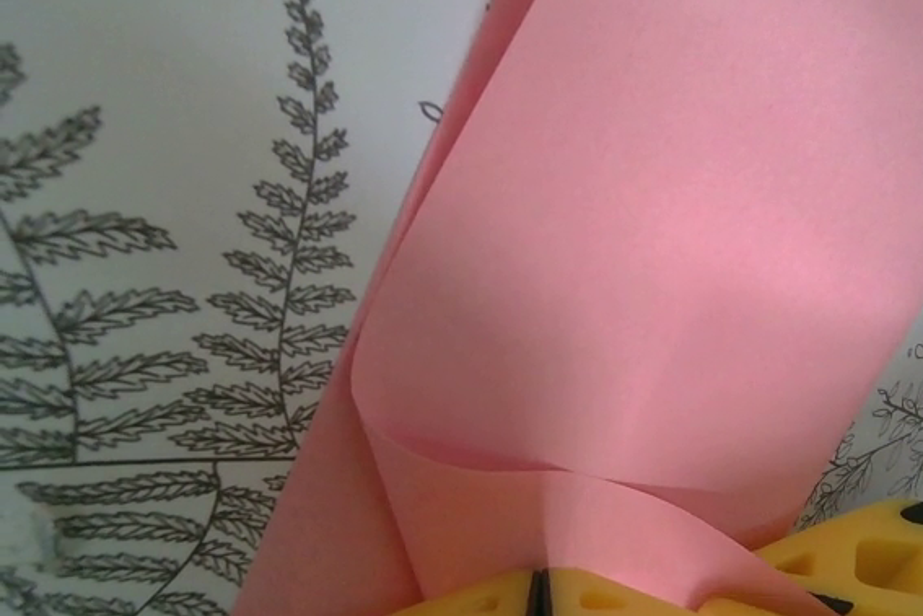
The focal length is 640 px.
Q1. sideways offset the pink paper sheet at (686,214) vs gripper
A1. right by 2.0cm

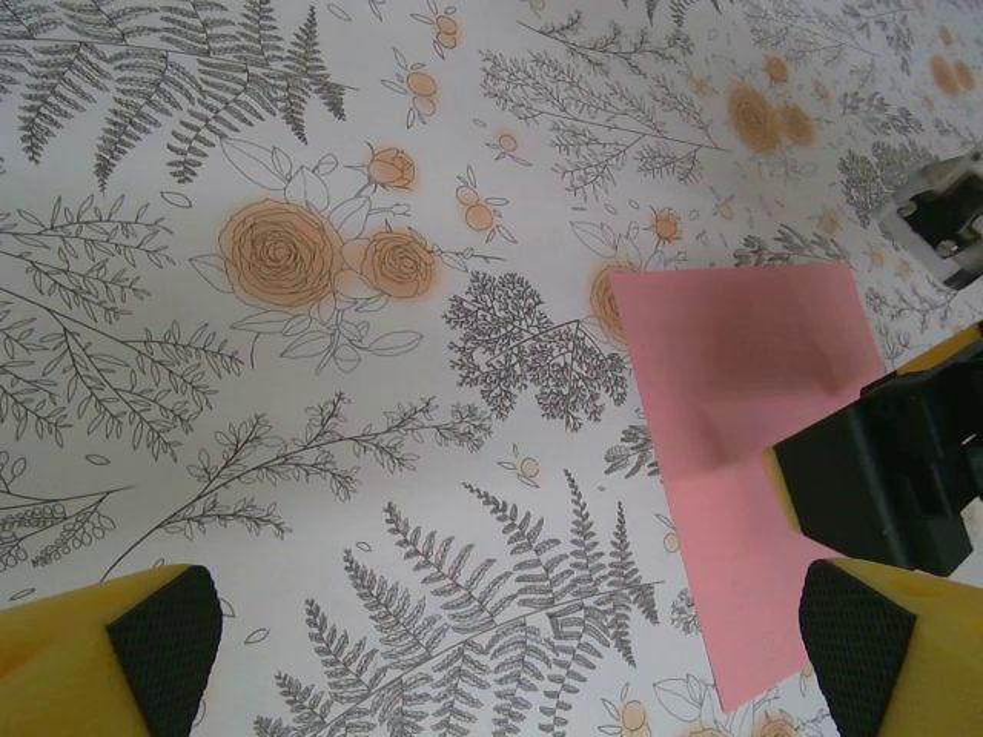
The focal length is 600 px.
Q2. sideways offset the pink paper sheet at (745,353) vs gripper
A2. right by 12.2cm

